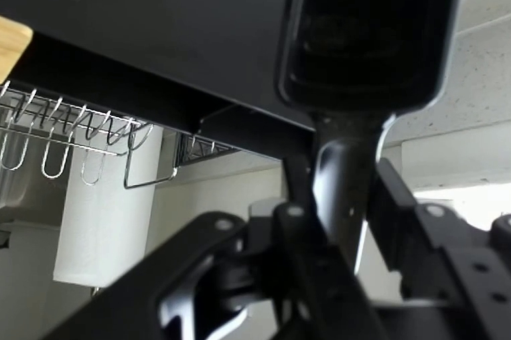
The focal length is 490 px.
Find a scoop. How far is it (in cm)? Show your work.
Pixel: (371, 24)
Endpoints: (279, 60), (442, 86)
Apparent size = √((442 - 279)² + (86 - 60)²) = 165 px
Actual size ≈ 4.5 cm
Depth = focal length × actual size / apparent size = 490 × 4.5 / 165 = 13.4 cm
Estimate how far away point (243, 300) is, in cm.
12.2
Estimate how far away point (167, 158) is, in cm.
65.7
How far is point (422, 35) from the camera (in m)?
0.130
